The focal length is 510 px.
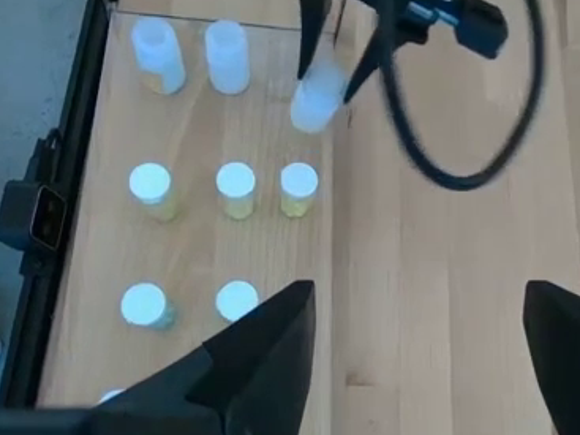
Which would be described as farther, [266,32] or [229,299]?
[266,32]

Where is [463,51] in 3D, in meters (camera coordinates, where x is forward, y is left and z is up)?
(0.541, -0.191, 0.183)

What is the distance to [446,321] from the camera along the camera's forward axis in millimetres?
451

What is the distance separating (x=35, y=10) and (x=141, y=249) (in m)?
1.38

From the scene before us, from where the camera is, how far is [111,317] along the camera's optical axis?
15.55 inches

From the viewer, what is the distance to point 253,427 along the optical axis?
74mm

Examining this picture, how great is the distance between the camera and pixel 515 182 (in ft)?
1.63

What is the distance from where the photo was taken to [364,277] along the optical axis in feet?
1.51

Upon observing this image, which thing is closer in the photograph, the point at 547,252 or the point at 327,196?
the point at 327,196

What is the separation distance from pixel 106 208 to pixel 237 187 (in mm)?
118

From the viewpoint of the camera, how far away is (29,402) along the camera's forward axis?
41.3 centimetres

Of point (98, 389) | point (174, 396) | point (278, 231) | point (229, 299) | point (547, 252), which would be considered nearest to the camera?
point (174, 396)

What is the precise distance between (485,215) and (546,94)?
0.555ft

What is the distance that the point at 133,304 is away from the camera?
1.105ft

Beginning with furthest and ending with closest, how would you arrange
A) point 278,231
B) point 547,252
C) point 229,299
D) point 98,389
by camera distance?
point 547,252 → point 278,231 → point 98,389 → point 229,299

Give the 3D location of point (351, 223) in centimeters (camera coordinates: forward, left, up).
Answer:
(47.5, -5.9, -0.6)

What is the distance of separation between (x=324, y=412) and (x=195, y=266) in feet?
0.49

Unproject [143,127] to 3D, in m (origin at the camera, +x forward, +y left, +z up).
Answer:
(0.442, 0.118, 0.074)

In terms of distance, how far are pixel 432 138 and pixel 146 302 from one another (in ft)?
1.05

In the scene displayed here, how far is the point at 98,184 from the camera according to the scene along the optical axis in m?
0.42

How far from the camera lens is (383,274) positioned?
46.2 cm

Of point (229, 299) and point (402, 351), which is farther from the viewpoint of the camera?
point (402, 351)

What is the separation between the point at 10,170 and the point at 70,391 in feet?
3.75
